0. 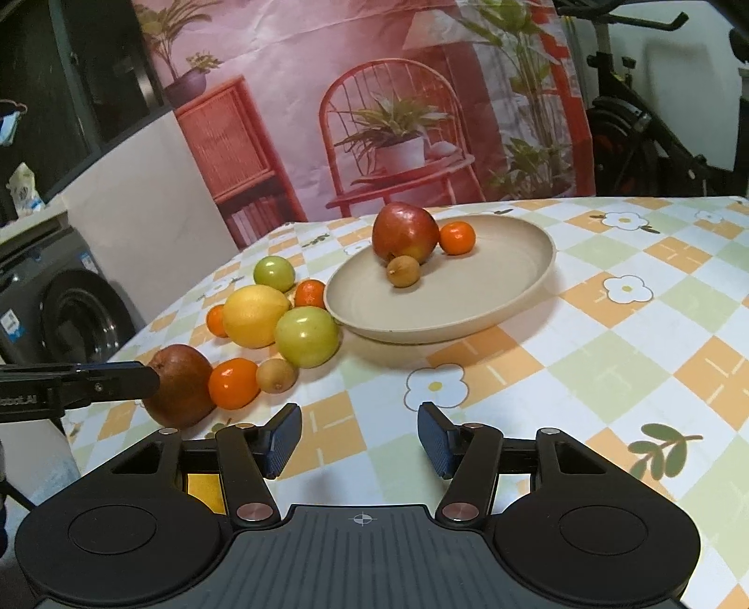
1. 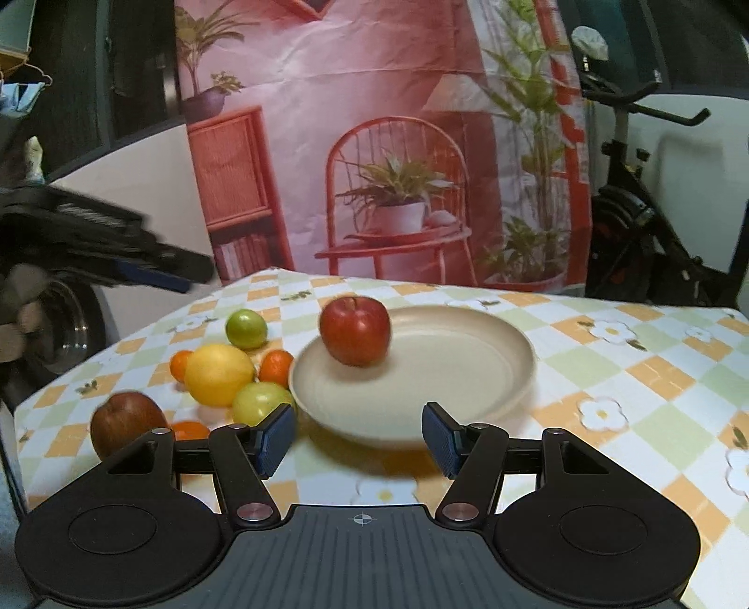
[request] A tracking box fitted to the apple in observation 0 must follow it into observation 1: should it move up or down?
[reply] down
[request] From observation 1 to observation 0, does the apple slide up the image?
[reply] yes
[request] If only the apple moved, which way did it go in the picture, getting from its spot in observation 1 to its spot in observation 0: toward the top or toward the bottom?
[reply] toward the top
